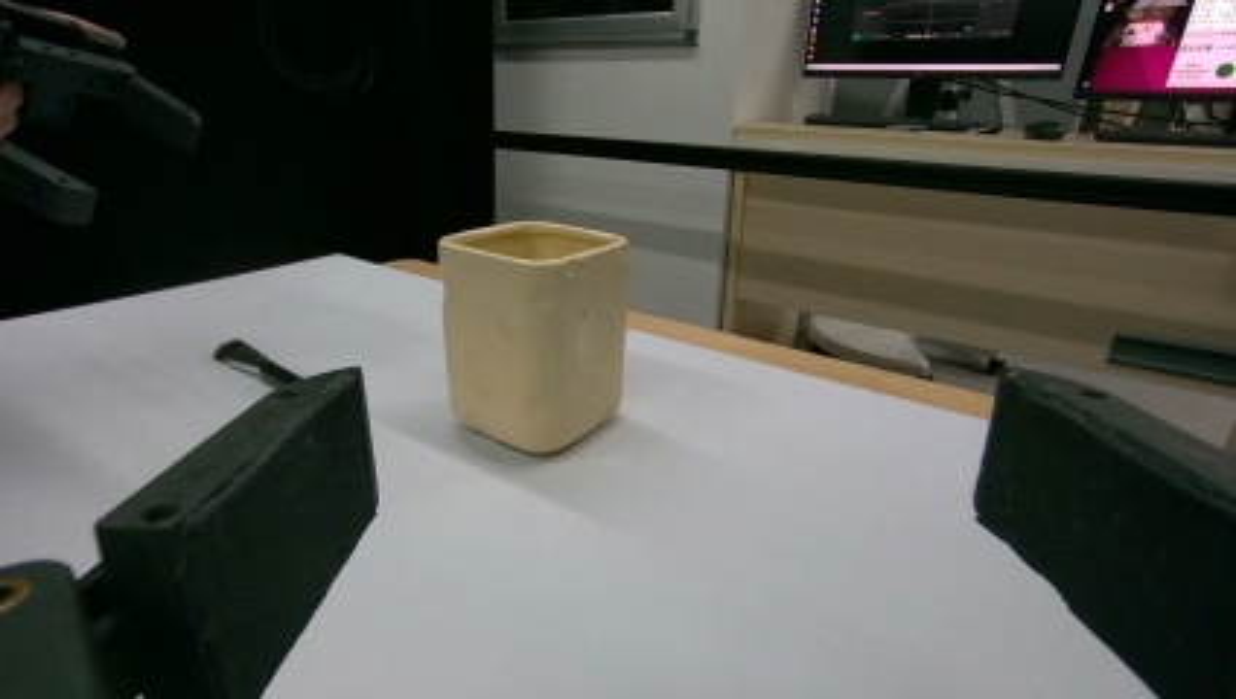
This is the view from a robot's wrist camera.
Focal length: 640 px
The cup: how wide? Tell me briefly. -> For the cup, the width is 9.8 centimetres.
Which one is farther, camera-wise: the brush handle or the cup? Use a full sentence. -> Comparing how far the brush handle and the cup are from the camera, the farther is the brush handle.
What's the distance between the cup near (532, 333) and the brush handle near (252, 362)? Use a full sentence. -> Measured point to point, the cup and the brush handle are 23.8 centimetres apart.
